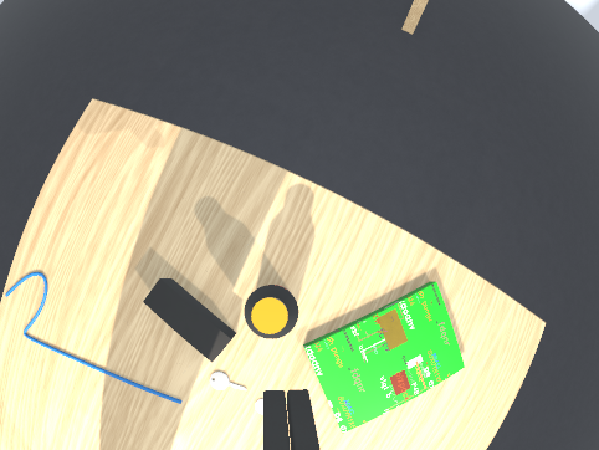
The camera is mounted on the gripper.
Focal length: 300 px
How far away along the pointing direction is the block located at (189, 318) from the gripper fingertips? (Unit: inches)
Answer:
It's 7.1 in.
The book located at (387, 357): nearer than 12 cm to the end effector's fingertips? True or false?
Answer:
false
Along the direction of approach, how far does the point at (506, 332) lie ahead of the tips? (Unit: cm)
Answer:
That'd be 17.8 cm.
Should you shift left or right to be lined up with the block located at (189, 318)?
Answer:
Going by the photo, left.
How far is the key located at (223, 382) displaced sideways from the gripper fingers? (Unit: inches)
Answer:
It comes to 2.4 in left.
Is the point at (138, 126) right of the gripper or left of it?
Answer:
left
